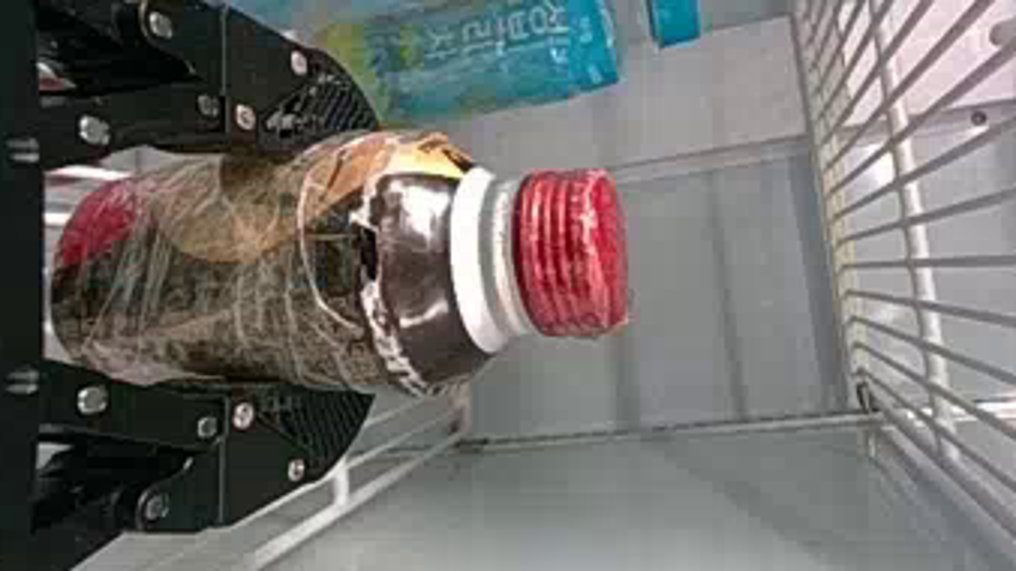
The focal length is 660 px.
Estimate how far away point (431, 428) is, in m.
0.44
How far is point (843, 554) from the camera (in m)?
0.23
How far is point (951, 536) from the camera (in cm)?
23.0
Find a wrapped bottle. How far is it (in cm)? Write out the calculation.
Location: (229, 265)
Opposite edges: (334, 388), (345, 133)
Apparent span = √((345 - 334)² + (388 - 133)²) = 255 px
Real span ≈ 5.6 cm
Distance = focal length × real span / apparent span = 660 × 5.6 / 255 = 14.5 cm
